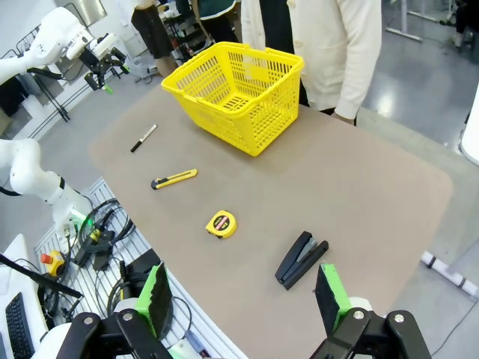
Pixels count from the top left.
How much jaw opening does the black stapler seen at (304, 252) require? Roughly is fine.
5 cm

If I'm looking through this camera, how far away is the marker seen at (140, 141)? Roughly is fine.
91 cm

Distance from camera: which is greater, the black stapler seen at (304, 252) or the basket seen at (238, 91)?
The basket

